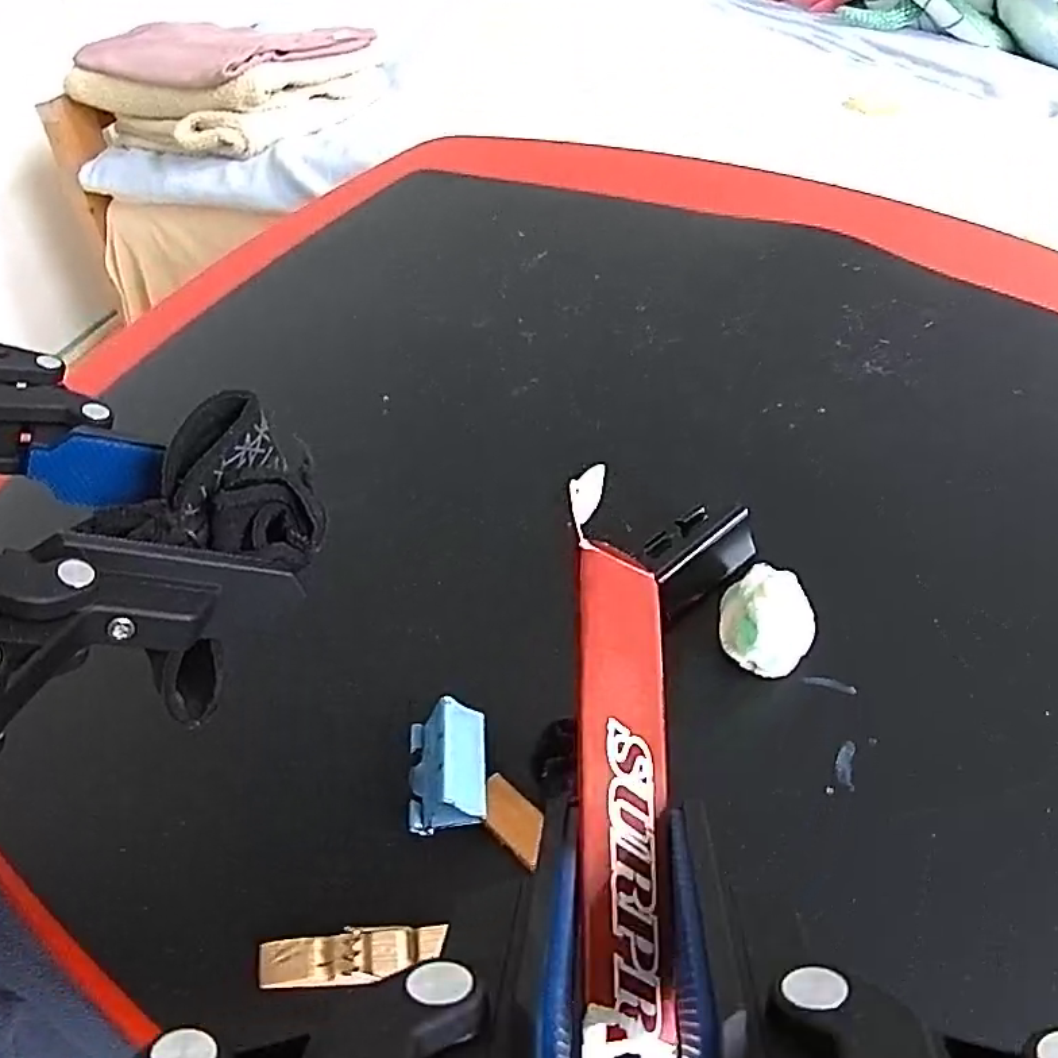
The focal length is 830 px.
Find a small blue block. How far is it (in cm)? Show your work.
Pixel: (448, 782)
Edges: (448, 695), (448, 830)
Size in the image = 830 − 695 = 135 px
True size ≈ 3.5 cm
Depth = focal length × true size ÷ size in the image = 830 × 3.5 ÷ 135 = 21.5 cm
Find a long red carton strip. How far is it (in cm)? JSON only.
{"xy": [620, 788], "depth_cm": 12.4}
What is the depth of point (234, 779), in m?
0.223
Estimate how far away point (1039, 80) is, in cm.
84.3
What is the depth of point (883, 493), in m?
0.278
